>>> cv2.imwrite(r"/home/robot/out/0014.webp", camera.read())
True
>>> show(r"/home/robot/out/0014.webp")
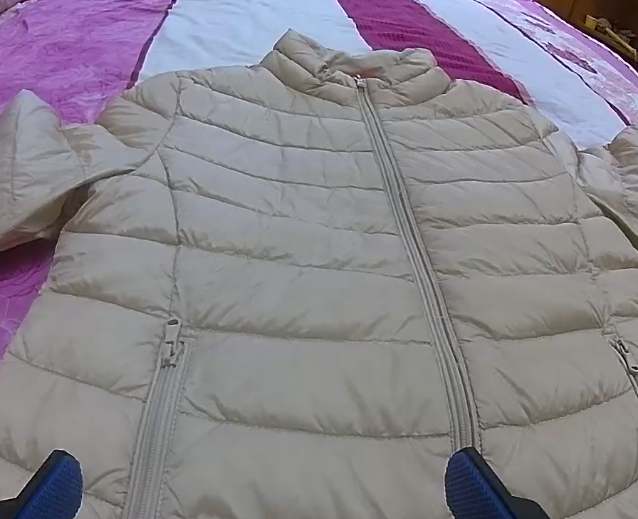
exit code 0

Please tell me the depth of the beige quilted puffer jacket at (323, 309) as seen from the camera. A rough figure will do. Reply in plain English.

Somewhere near 0.22 metres.

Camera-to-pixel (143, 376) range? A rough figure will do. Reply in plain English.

Its depth is about 0.18 metres.

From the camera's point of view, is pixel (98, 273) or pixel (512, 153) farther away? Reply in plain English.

Pixel (512, 153).

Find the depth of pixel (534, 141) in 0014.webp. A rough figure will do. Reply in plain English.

That's 0.38 metres.

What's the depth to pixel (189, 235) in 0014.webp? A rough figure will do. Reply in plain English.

It's 0.24 metres away.

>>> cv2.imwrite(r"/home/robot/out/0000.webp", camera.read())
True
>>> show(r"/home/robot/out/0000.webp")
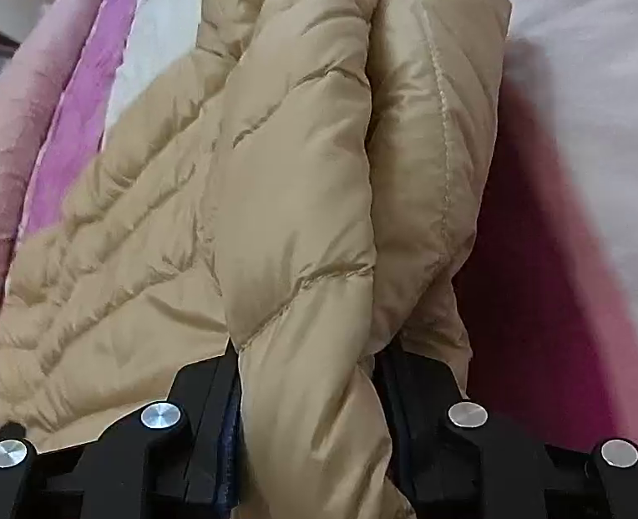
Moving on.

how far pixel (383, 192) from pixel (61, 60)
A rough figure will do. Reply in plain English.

Best guess: 1.44 metres.

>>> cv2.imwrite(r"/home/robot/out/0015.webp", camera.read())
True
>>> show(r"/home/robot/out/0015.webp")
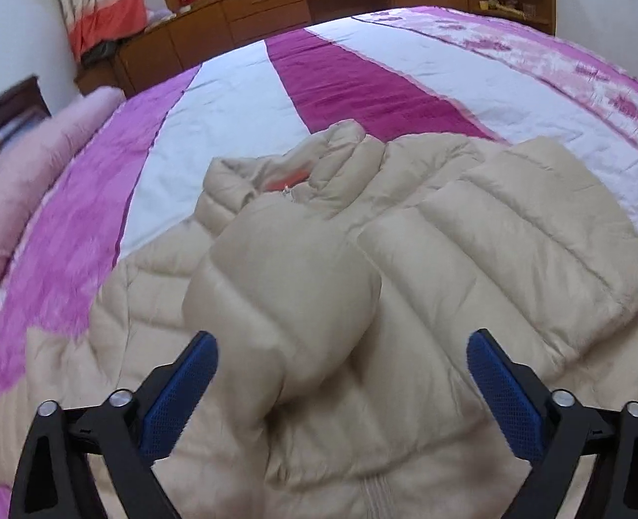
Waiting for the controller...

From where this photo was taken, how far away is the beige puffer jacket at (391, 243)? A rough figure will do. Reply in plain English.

The camera is 0.18 metres from the beige puffer jacket at (391, 243).

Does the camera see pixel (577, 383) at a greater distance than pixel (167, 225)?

No

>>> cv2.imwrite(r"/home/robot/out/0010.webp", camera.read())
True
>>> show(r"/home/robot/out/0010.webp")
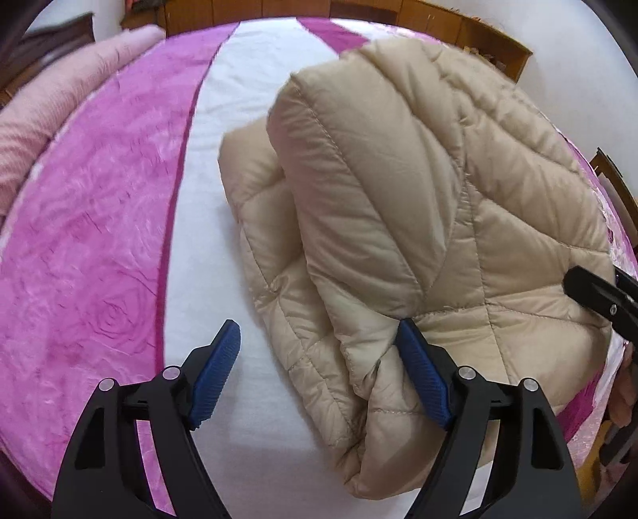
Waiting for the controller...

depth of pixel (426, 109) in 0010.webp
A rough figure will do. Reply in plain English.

I'd say 0.08 metres.

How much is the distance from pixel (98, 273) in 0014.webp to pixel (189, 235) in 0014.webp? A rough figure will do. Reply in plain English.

The distance is about 0.06 metres.

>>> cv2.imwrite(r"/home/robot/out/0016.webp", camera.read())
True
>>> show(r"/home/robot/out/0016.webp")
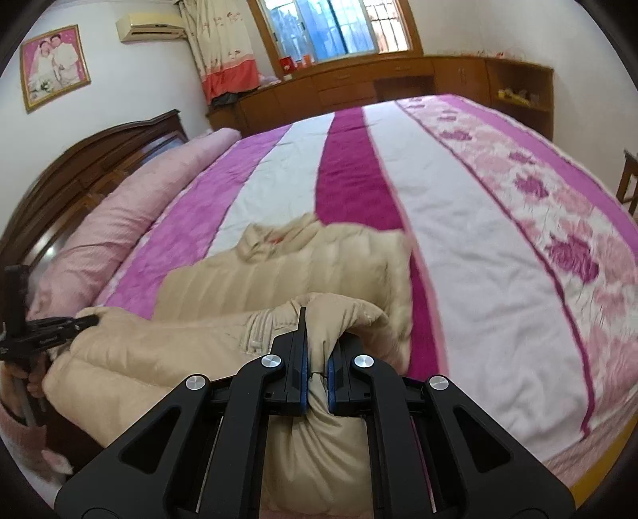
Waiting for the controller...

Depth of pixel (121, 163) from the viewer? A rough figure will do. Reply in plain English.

Maybe 1.12 metres.

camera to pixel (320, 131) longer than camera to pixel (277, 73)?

No

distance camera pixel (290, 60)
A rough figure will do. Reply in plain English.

About 1.99 metres from the camera.

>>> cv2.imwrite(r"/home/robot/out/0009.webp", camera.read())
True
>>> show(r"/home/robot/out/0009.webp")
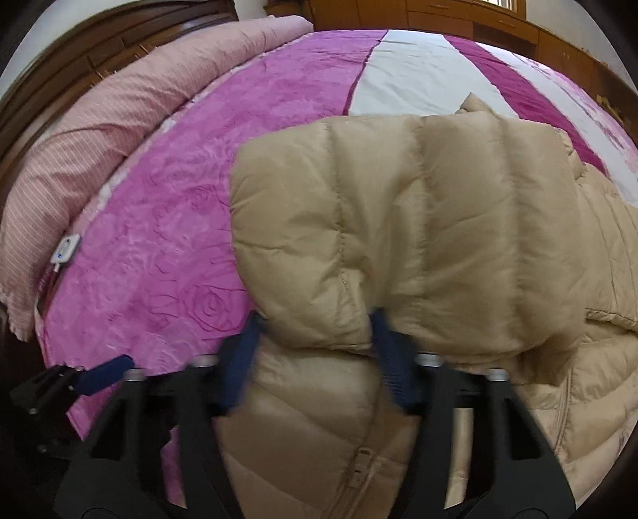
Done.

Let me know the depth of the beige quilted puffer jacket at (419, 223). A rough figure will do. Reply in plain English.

About 0.10 metres.

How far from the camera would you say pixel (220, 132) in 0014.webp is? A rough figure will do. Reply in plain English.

That's 0.33 metres.

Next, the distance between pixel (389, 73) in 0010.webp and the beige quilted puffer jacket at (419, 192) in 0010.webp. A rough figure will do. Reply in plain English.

About 0.05 metres apart.

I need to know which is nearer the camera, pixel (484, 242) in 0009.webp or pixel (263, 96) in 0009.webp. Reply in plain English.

The nearer one is pixel (484, 242) in 0009.webp.

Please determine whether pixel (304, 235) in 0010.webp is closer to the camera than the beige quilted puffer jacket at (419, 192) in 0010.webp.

No

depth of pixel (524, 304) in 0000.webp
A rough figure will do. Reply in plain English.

0.16 metres, roughly.

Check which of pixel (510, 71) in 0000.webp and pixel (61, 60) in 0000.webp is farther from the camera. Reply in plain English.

That would be pixel (61, 60) in 0000.webp.

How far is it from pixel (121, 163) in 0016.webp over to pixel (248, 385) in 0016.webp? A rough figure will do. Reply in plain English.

Somewhere around 1.75 metres.

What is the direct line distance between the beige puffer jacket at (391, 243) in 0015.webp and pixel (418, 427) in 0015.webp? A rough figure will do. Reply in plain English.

That's roughly 0.11 metres.

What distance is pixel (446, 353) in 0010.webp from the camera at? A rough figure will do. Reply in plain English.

0.08 metres or so.

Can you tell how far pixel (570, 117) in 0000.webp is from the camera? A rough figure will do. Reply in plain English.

Pixel (570, 117) in 0000.webp sits about 0.16 metres away.

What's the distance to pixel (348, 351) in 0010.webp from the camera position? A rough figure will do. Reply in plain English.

That's 0.09 metres.

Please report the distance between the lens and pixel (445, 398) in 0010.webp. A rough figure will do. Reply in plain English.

Its depth is about 0.06 metres.

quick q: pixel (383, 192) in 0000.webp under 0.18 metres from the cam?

Yes

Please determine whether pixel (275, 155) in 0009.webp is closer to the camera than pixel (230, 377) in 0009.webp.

No

